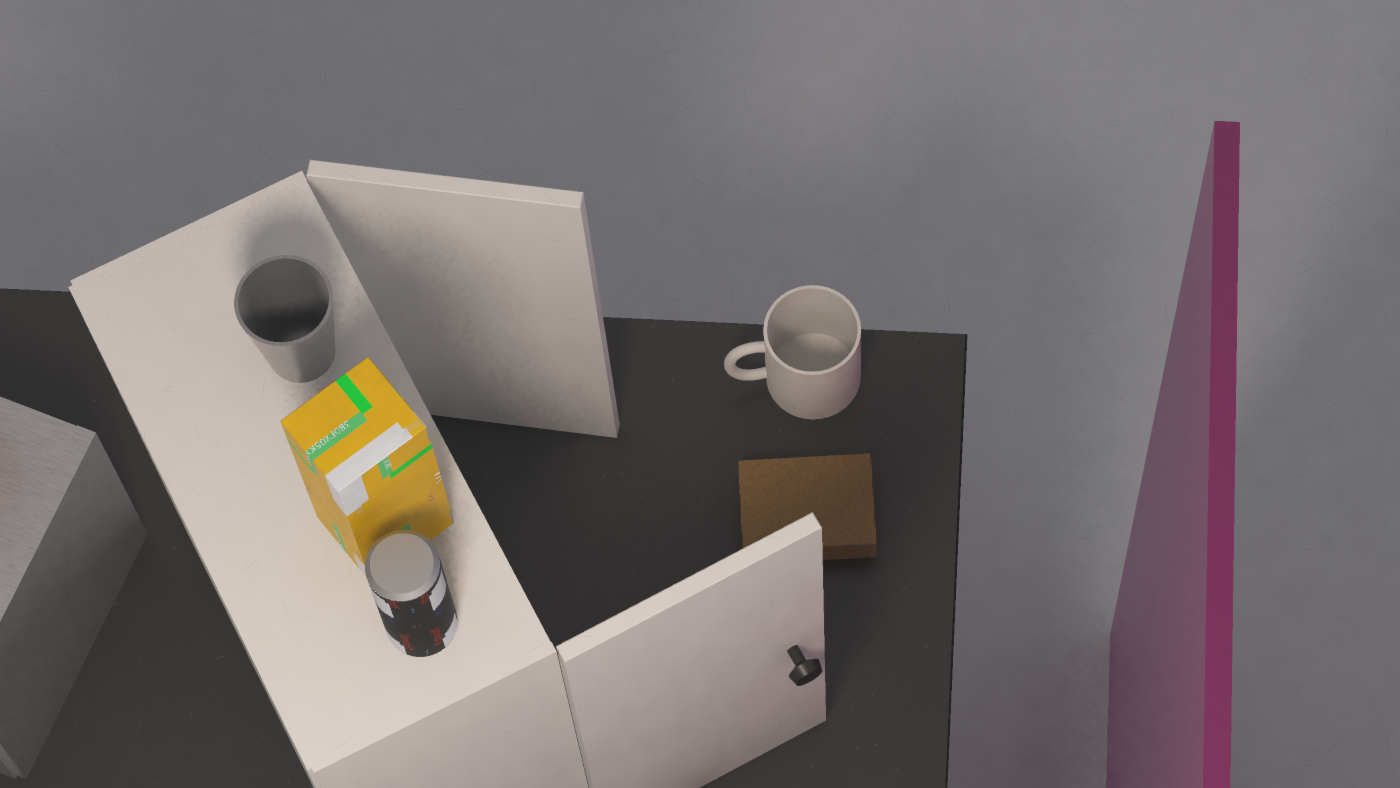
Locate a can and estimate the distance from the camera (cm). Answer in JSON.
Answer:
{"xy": [411, 593], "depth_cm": 258.5}

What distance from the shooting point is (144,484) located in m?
3.289

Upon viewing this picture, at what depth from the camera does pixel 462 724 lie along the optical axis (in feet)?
9.002

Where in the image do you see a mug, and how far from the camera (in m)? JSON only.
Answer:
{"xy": [807, 352], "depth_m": 3.308}

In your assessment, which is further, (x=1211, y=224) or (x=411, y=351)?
(x=411, y=351)

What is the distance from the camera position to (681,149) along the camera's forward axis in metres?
4.332

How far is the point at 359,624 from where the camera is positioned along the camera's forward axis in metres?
2.719

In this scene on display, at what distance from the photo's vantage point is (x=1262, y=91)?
14.211 feet

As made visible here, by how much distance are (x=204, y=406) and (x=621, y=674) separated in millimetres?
373

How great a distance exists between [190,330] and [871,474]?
68.8 centimetres

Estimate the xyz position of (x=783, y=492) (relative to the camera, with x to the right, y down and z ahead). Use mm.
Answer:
(73, 86, 3224)

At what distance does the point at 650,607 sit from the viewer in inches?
106.90

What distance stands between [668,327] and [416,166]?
3.525ft

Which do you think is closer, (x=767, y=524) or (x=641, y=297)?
(x=767, y=524)

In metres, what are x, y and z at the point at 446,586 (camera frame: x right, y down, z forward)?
(-0.180, 0.137, 2.637)

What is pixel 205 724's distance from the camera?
3202mm

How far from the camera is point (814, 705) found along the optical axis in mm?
3123

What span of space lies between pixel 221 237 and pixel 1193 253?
2.662 feet

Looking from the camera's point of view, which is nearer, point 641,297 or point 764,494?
point 764,494
